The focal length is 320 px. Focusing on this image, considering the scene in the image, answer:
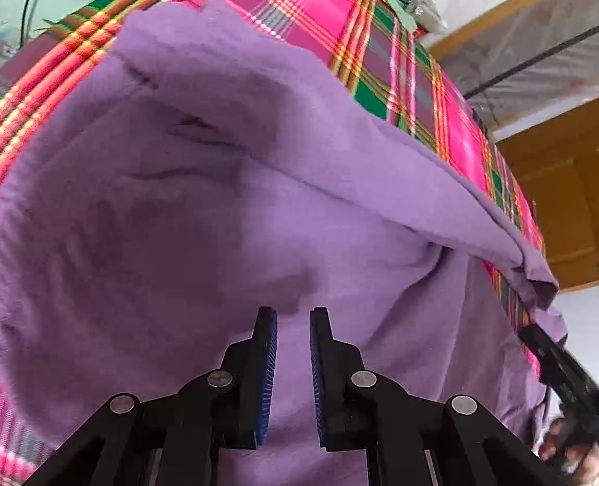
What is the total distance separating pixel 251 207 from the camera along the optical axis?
14.4 centimetres

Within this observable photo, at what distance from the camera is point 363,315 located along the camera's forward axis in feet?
0.569

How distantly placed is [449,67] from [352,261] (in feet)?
5.364

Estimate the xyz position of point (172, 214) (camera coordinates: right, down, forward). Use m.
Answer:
(-0.051, -0.011, 0.123)

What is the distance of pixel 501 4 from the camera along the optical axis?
30.35 inches

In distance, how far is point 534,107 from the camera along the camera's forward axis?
1326 mm

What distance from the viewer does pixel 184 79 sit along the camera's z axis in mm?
119

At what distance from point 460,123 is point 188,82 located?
37.3 centimetres

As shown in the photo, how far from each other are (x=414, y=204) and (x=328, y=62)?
0.134 metres

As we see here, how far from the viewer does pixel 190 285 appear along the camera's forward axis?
123 mm

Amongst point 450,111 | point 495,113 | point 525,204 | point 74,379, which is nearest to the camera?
point 74,379

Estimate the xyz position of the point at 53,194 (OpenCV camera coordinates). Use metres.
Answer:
(-0.088, -0.017, 0.089)

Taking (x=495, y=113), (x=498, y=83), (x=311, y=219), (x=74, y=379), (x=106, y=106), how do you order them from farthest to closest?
(x=495, y=113), (x=498, y=83), (x=311, y=219), (x=106, y=106), (x=74, y=379)

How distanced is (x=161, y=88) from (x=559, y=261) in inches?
54.93

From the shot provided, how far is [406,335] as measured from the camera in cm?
18.1

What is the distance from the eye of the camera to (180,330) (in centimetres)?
11.6

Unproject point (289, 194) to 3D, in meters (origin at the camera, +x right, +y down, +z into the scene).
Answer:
(-0.005, -0.023, 0.155)

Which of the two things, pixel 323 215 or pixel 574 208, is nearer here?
pixel 323 215

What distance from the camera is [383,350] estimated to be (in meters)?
0.172

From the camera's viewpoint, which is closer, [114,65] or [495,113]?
[114,65]

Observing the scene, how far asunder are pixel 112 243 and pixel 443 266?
20.5 cm

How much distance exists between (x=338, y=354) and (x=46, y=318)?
99 millimetres

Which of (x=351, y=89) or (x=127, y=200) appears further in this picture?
(x=351, y=89)
